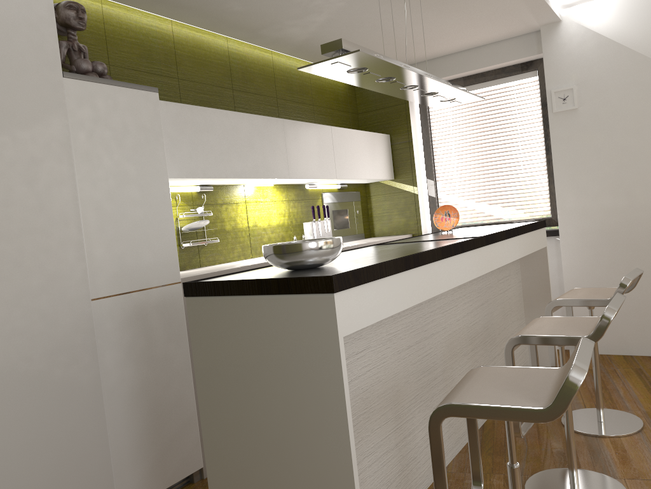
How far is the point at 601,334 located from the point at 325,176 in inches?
105

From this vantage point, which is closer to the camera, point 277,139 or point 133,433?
point 133,433

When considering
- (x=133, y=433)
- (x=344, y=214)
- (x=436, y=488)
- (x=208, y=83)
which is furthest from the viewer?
(x=344, y=214)

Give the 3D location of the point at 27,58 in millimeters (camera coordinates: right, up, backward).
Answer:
(-1248, 775, -2357)

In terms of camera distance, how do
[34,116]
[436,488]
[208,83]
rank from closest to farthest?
[436,488] → [34,116] → [208,83]

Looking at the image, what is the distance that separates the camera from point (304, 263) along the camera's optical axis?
2052mm

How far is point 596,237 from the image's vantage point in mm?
4462

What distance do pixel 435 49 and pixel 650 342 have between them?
2.93 m

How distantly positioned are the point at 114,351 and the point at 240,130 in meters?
1.67

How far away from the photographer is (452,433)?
2.96 m

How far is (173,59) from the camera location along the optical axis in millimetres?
3660

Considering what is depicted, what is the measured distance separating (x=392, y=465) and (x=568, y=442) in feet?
2.56

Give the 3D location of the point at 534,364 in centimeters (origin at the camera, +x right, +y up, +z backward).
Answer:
(100, -58, -271)

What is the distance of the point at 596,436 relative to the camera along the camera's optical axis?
3017mm

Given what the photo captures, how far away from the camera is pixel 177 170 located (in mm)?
3182

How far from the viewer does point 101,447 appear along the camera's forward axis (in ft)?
8.27

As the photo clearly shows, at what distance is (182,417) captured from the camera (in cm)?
292

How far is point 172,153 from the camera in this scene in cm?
316

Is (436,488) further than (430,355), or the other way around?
(430,355)

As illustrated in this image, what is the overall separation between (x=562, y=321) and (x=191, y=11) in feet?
9.01

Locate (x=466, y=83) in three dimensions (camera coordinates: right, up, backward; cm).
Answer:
(130, 147, -517)

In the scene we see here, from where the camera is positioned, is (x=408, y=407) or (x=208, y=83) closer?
(x=408, y=407)

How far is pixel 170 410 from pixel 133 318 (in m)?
0.53
